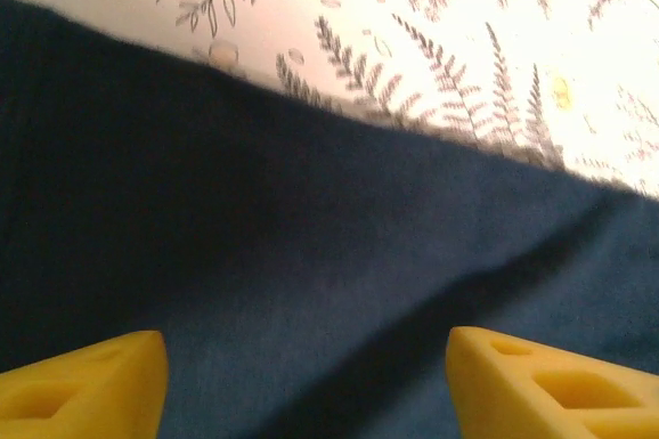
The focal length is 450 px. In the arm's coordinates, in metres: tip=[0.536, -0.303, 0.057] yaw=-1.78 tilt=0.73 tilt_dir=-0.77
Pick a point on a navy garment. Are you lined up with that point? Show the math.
Navy garment: pixel (123, 188)
Spot straight below the gripper: (261, 329)
Gap right in the picture ≈ -0.036 m
Gap up in the picture ≈ 0.036 m
Picture right, in the arm's axes = (cos(yaw), sin(yaw)) = (cos(-1.78), sin(-1.78)) = (-0.208, -0.978)
Picture up, in the arm's axes = (-sin(yaw), cos(yaw)) = (0.978, -0.208)
Move = gap right × picture right + gap up × picture up = -0.036 × (-0.208, -0.978) + 0.036 × (0.978, -0.208) = (0.043, 0.028) m
Goal = tip + move = (0.536, -0.303) + (0.043, 0.028) = (0.579, -0.275) m
Length of the move = √(0.043² + 0.028²) = 0.051 m
Lined up (within 0.02 m)? 0.051 ≥ 0.02, so no
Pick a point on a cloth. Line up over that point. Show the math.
Cloth: pixel (495, 32)
Spot straight below the gripper: (261, 329)
Gap right in the picture ≈ 0.091 m
Gap up in the picture ≈ 0.101 m
Picture right, in the arm's axes = (cos(yaw), sin(yaw)) = (cos(-1.78), sin(-1.78)) = (-0.208, -0.978)
Picture up, in the arm's axes = (-sin(yaw), cos(yaw)) = (0.978, -0.208)
Move = gap right × picture right + gap up × picture up = 0.091 × (-0.208, -0.978) + 0.101 × (0.978, -0.208) = (0.080, -0.110) m
Goal = tip + move = (0.536, -0.303) + (0.080, -0.110) = (0.616, -0.413) m
Length of the move = √(0.080² + (-0.110)²) = 0.136 m
Lined up already (within 0.02 m)? 0.136 ≥ 0.02, so no
